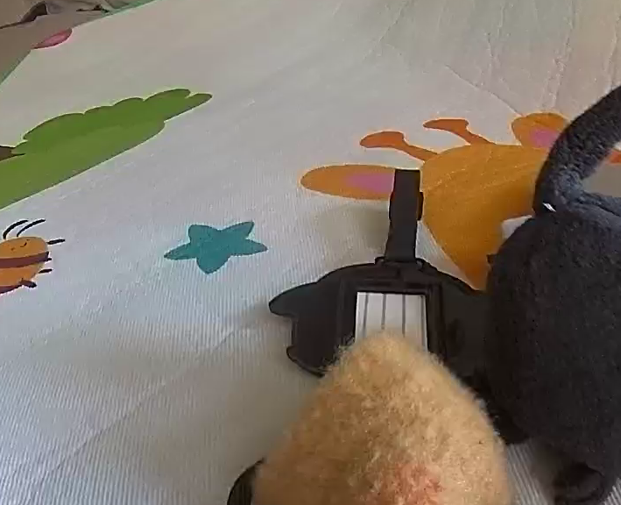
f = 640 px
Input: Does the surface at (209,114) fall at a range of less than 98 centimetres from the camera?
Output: yes
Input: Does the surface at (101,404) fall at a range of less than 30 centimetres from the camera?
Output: yes
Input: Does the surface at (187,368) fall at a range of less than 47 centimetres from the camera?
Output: yes
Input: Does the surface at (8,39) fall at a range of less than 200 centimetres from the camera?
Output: yes
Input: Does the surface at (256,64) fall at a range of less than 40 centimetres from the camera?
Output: no
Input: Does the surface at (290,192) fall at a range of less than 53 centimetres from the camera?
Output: yes
